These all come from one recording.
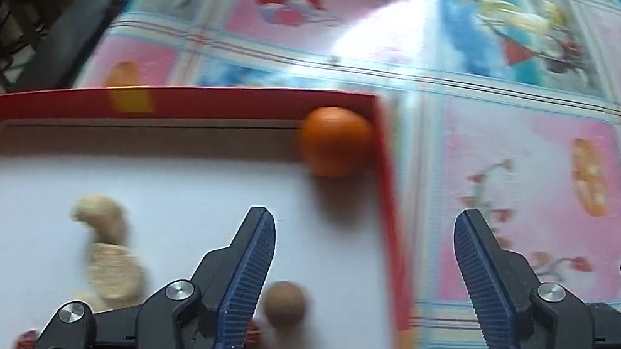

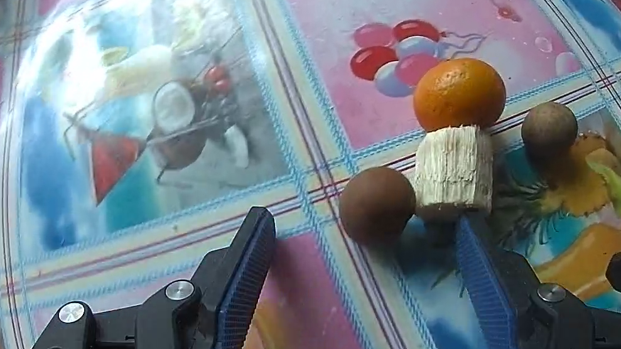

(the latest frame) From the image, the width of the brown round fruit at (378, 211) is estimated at 2.3 cm.
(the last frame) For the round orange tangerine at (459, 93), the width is 3.3 cm.
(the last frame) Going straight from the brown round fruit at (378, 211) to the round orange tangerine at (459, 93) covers 4.7 cm.
